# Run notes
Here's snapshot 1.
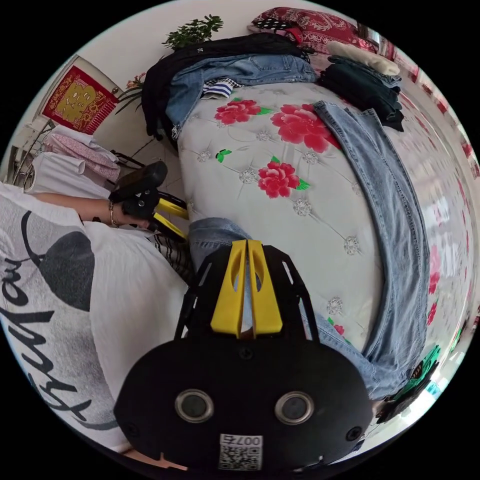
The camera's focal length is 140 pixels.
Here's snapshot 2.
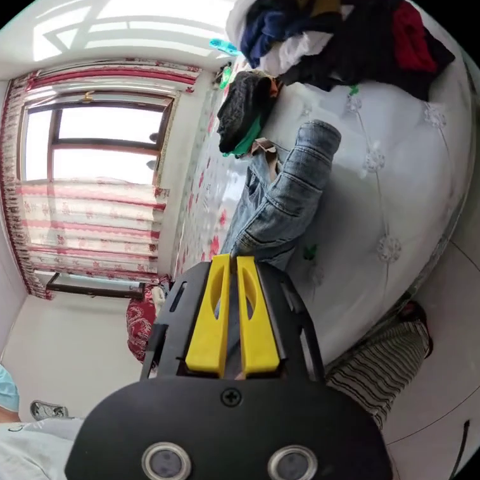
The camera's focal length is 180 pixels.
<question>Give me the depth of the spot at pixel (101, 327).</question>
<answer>202.4 centimeters</answer>
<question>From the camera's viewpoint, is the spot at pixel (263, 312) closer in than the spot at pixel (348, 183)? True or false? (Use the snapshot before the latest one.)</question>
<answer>true</answer>
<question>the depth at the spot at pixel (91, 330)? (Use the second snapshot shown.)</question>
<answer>190.1 centimeters</answer>
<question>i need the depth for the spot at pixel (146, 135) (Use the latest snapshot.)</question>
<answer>194.0 centimeters</answer>
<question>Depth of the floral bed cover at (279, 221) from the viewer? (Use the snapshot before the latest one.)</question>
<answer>26.2 centimeters</answer>
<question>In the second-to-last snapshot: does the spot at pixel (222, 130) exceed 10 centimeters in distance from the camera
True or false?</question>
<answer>true</answer>
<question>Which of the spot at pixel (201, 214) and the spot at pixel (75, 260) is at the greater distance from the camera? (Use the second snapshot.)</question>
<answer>the spot at pixel (75, 260)</answer>
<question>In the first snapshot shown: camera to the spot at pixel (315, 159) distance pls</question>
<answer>25.9 centimeters</answer>
